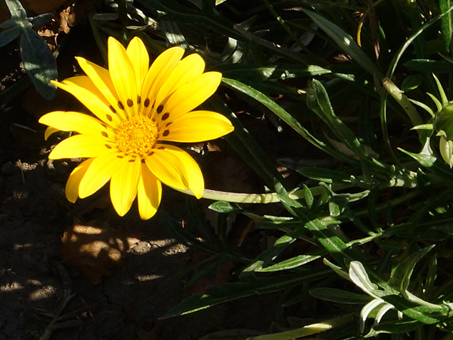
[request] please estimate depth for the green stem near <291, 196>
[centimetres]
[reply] 47.0 cm
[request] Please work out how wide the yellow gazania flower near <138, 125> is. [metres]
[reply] 0.068 m
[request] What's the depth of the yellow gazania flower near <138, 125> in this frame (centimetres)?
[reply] 44.8 cm
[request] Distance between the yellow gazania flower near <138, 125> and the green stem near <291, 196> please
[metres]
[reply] 0.063 m
